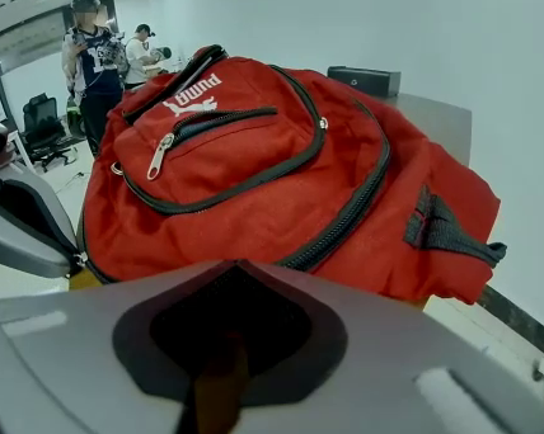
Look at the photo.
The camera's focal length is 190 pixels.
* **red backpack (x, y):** (263, 182)
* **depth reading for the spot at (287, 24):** 29 inches
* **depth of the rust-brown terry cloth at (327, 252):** Can't see any rust-brown terry cloth
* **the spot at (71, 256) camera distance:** 4 inches
